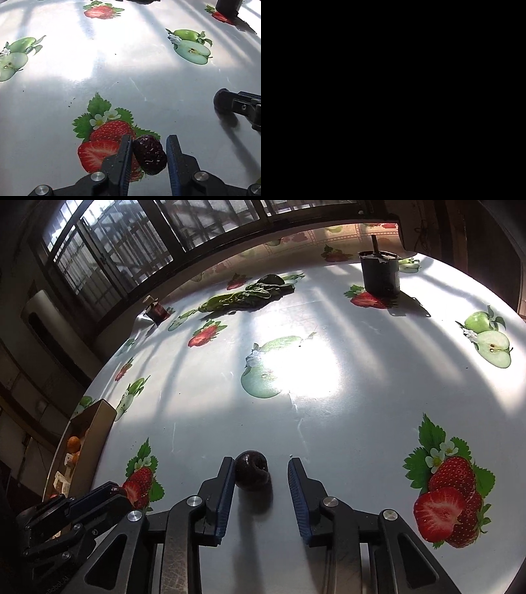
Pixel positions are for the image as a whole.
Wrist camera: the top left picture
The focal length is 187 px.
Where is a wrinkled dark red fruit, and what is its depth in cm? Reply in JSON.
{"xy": [150, 159], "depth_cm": 11.3}
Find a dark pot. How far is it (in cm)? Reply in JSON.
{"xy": [229, 4], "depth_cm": 36.2}
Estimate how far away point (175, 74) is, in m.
0.23
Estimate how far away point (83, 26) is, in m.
0.27
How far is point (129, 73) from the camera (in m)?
0.21
